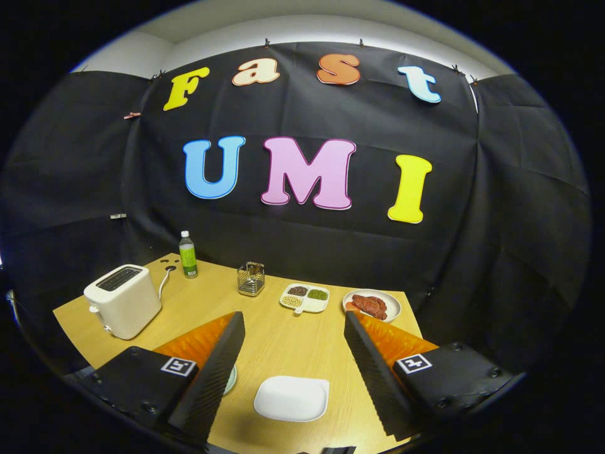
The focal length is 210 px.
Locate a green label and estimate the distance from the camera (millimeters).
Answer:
(187,255), 724 millimeters

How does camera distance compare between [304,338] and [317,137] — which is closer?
[304,338]

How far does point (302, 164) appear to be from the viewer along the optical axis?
0.75 m

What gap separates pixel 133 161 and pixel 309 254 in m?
1.18

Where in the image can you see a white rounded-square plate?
[291,398]

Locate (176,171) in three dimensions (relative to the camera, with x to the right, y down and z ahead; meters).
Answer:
(-0.615, -0.323, 0.849)

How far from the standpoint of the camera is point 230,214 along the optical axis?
85.8 centimetres

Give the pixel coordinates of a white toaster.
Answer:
(123,308)

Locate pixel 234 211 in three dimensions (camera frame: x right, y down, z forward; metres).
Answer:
(-0.289, -0.078, 0.850)

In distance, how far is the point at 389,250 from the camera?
787 mm

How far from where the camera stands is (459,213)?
702 millimetres

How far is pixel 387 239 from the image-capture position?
77.7 centimetres

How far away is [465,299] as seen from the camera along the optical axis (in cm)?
67.5

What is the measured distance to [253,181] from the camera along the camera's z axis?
80.3 cm

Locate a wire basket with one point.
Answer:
(251, 279)

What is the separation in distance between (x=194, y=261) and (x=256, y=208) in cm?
36.1

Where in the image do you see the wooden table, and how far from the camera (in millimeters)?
(278, 340), 465 millimeters

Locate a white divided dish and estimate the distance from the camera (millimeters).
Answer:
(304, 298), 651 millimeters

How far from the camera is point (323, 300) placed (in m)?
0.65

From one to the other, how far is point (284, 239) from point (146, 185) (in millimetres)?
876

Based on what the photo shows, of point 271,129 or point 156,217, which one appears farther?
point 156,217

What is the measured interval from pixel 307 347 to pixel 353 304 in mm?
237

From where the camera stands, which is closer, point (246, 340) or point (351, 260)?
point (246, 340)
